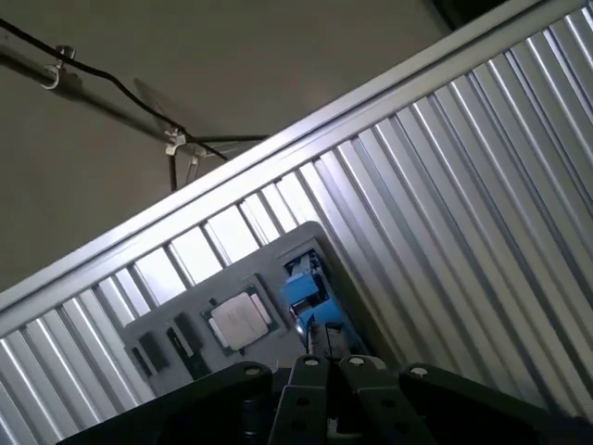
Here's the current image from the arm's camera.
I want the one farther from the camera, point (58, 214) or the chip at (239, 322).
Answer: point (58, 214)
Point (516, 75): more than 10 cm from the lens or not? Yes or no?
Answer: yes
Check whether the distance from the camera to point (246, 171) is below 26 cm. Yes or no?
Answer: no
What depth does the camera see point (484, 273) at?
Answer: approximately 33.5 cm
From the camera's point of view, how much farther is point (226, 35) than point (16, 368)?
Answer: approximately 77.5 cm
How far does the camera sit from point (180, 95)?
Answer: approximately 111.9 cm
